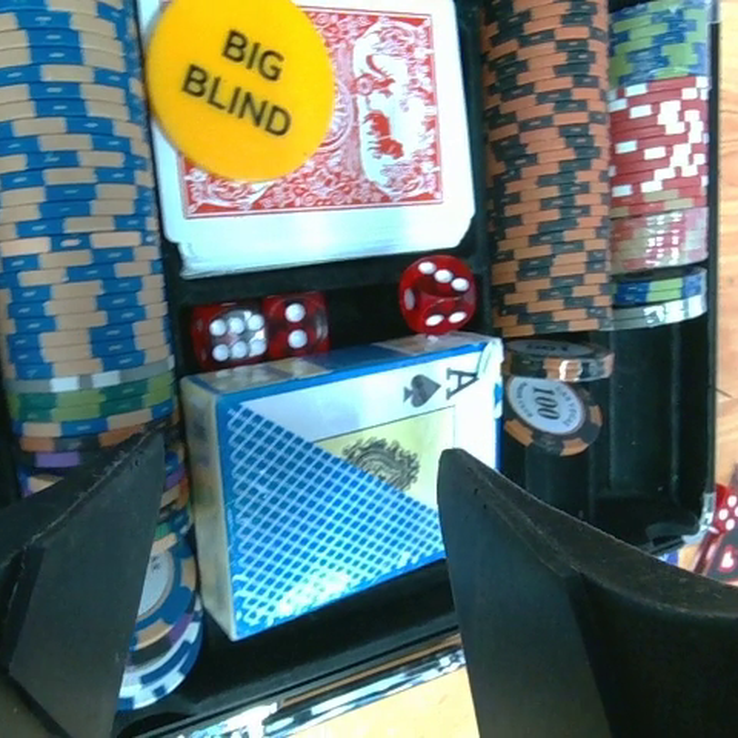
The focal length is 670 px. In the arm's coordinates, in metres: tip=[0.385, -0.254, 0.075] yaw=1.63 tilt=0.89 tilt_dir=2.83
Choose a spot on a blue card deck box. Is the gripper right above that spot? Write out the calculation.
Blue card deck box: pixel (337, 462)
Going straight down, the gripper lands at: (274, 448)
Error right in the image ~ 0.019 m
Error up in the image ~ -0.005 m
Image right, in the arm's axes = (cos(yaw), sin(yaw)) = (cos(1.63), sin(1.63)) = (-0.059, 0.998)
Image up, in the arm's axes = (-sin(yaw), cos(yaw)) = (-0.998, -0.059)
Move = error right * image right + error up * image up = 0.019 * (-0.059, 0.998) + (-0.005) * (-0.998, -0.059) = (0.004, 0.019) m
Target = tip + move = (0.385, -0.254) + (0.004, 0.019) = (0.389, -0.235) m
Length of the move = sqrt(0.004**2 + 0.019**2) = 0.019 m
Lined up (within 0.02 m)? 0.019 < 0.02, so yes
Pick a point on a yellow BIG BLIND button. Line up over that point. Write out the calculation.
Yellow BIG BLIND button: pixel (239, 86)
Going straight down, the gripper lands at: (274, 448)
Error right in the image ~ -0.007 m
Error up in the image ~ 0.089 m
Image right, in the arm's axes = (cos(yaw), sin(yaw)) = (cos(1.63), sin(1.63)) = (-0.059, 0.998)
Image up, in the arm's axes = (-sin(yaw), cos(yaw)) = (-0.998, -0.059)
Move = error right * image right + error up * image up = -0.007 * (-0.059, 0.998) + 0.089 * (-0.998, -0.059) = (-0.088, -0.012) m
Target = tip + move = (0.385, -0.254) + (-0.088, -0.012) = (0.297, -0.266) m
Length of the move = sqrt((-0.088)**2 + (-0.012)**2) = 0.089 m
Already lined up (within 0.02 m)? 0.089 >= 0.02, so no
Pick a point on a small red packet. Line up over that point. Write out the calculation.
Small red packet: pixel (737, 531)
Going straight down, the gripper lands at: (274, 448)
Error right in the image ~ 0.258 m
Error up in the image ~ -0.061 m
Image right, in the arm's axes = (cos(yaw), sin(yaw)) = (cos(1.63), sin(1.63)) = (-0.059, 0.998)
Image up, in the arm's axes = (-sin(yaw), cos(yaw)) = (-0.998, -0.059)
Move = error right * image right + error up * image up = 0.258 * (-0.059, 0.998) + (-0.061) * (-0.998, -0.059) = (0.046, 0.261) m
Target = tip + move = (0.385, -0.254) + (0.046, 0.261) = (0.431, 0.007) m
Length of the move = sqrt(0.046**2 + 0.261**2) = 0.265 m
Already lined up (within 0.02 m)? 0.265 >= 0.02, so no
